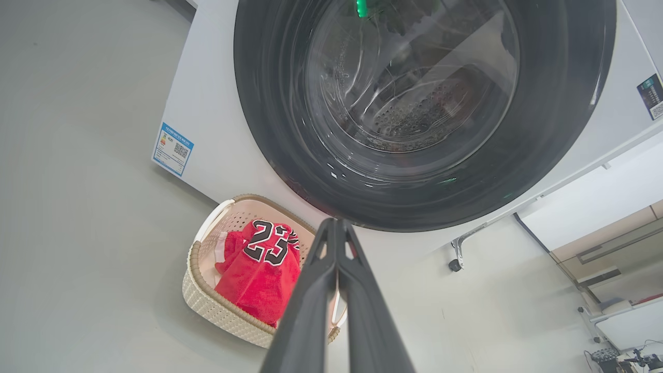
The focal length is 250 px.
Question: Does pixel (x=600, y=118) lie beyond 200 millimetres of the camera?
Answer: yes

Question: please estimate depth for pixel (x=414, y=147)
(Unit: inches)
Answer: 16.1 inches

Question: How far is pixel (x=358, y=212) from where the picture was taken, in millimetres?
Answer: 422 millimetres

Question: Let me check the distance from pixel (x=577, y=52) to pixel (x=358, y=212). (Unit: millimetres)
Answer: 324 millimetres

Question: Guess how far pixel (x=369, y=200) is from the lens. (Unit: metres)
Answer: 0.417 metres

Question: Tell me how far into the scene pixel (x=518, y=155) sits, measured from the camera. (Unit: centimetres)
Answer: 31.4 centimetres

